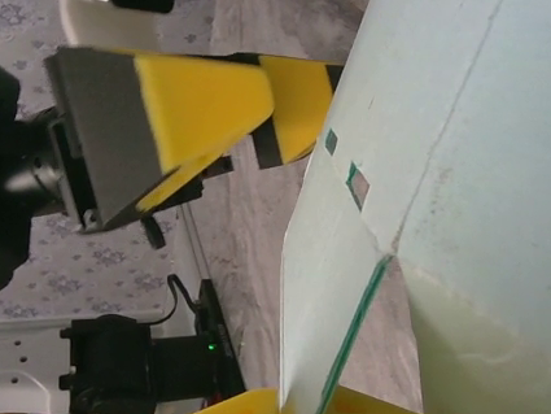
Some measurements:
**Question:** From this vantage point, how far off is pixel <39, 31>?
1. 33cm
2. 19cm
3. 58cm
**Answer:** 3

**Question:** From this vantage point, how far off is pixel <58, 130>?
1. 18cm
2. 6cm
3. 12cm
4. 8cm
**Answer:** 1

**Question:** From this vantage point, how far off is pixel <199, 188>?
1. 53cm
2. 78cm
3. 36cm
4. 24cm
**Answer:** 4

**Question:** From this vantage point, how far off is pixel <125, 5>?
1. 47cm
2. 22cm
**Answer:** 2

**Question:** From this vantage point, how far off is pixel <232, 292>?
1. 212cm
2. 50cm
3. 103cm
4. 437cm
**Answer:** 2

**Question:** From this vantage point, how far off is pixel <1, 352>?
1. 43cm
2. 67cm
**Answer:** 1

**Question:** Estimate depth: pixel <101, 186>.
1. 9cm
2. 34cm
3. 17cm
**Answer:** 3

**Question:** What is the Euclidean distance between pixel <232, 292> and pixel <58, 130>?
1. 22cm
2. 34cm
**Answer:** 2

